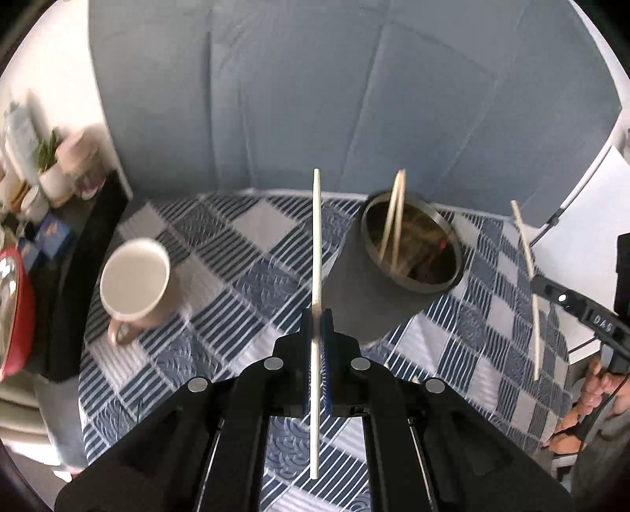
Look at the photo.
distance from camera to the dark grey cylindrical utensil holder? 23.3 centimeters
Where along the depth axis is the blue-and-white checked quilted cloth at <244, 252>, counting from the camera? 34.2 centimeters
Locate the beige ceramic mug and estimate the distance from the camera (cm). <136, 284>, 23.6 centimeters
